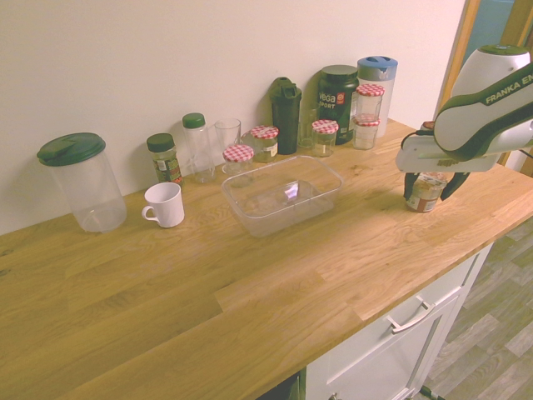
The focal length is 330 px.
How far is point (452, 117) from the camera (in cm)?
48.5
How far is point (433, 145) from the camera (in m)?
0.642
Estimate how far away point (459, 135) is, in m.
0.479
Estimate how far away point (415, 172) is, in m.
0.701
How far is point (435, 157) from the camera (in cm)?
66.4
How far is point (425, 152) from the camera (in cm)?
65.6
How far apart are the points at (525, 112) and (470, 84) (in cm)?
16.9
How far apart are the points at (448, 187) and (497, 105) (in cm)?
35.5
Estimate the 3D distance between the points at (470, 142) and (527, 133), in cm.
8.8
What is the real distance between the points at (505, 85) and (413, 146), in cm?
23.2
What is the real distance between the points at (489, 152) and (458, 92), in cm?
14.2
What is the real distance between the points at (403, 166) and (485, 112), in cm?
24.2
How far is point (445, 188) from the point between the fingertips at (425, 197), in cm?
4.8
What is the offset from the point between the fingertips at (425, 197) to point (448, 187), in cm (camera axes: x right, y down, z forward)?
4.1, -2.3, -2.5
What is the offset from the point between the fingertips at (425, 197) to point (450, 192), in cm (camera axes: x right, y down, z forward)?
4.5, -1.1, -2.9
